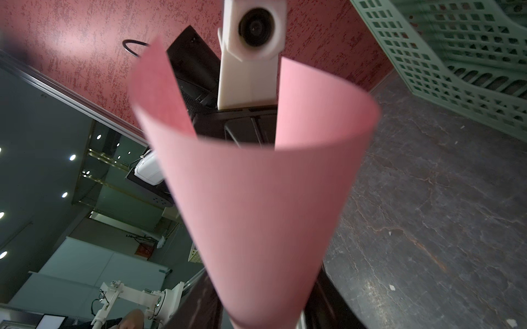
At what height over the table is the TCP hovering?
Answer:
The drop is 30.8 centimetres.
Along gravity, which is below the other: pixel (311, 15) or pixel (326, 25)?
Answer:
Pixel (326, 25) is lower.
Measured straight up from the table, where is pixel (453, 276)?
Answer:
Its height is 0.0 centimetres.
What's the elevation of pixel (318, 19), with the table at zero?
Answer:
Its height is 22.9 centimetres.
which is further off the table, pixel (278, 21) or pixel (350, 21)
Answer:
It's pixel (278, 21).
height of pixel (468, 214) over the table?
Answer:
Its height is 0.0 centimetres.
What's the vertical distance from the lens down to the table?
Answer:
The camera is at 36.9 centimetres.
